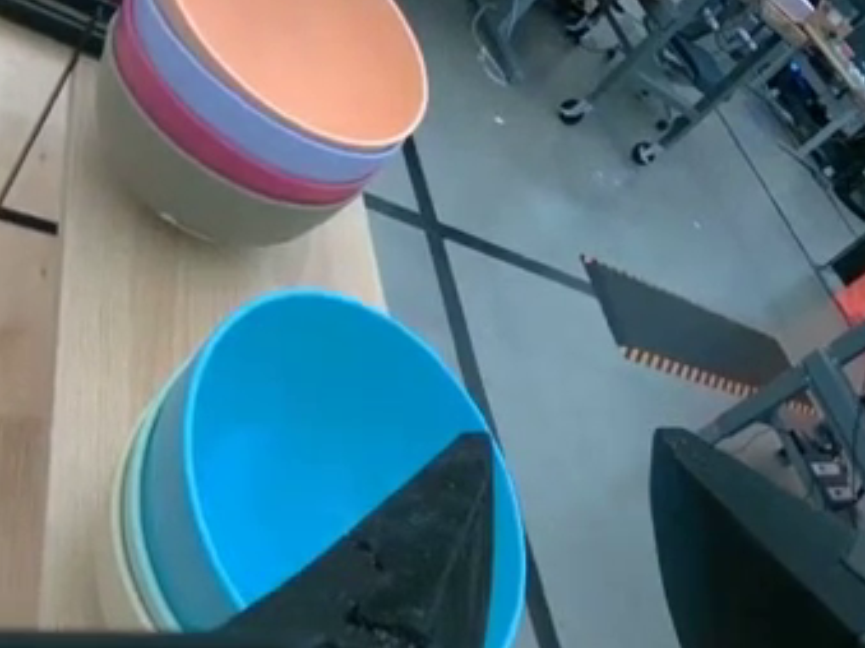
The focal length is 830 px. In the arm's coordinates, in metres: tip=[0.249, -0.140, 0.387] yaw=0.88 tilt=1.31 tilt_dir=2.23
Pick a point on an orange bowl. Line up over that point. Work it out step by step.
Orange bowl: at (281, 65)
Going straight down, the gripper lands: below the picture
Offset right in the picture ≈ -0.034 m
Offset up in the picture ≈ 0.348 m
Picture right, in the arm's axes = (cos(yaw), sin(yaw)) = (cos(0.88), sin(0.88)) = (0.637, 0.771)
Picture up, in the arm's axes = (-sin(yaw), cos(yaw)) = (-0.771, 0.637)
Move = offset right · picture right + offset up · picture up = -0.034 · (0.637, 0.771) + 0.348 · (-0.771, 0.637) = (-0.290, 0.195) m
Target = tip + move = (0.249, -0.140) + (-0.290, 0.195) = (-0.041, 0.055) m
Length of the move = √((-0.290)² + 0.195²) = 0.349 m
Lined up before moving (within 0.02 m)? 0.349 ≥ 0.02, so no
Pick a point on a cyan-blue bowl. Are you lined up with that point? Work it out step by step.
Cyan-blue bowl: at (307, 493)
Going straight down, the gripper lands: below the picture
Offset right in the picture ≈ 0.052 m
Offset up in the picture ≈ 0.141 m
Picture right, in the arm's axes = (cos(yaw), sin(yaw)) = (cos(0.88), sin(0.88)) = (0.637, 0.771)
Picture up, in the arm's axes = (-sin(yaw), cos(yaw)) = (-0.771, 0.637)
Move = offset right · picture right + offset up · picture up = 0.052 · (0.637, 0.771) + 0.141 · (-0.771, 0.637) = (-0.076, 0.130) m
Target = tip + move = (0.249, -0.140) + (-0.076, 0.130) = (0.173, -0.010) m
Length of the move = √((-0.076)² + 0.130²) = 0.151 m
Lined up (within 0.02 m)? 0.151 ≥ 0.02, so no
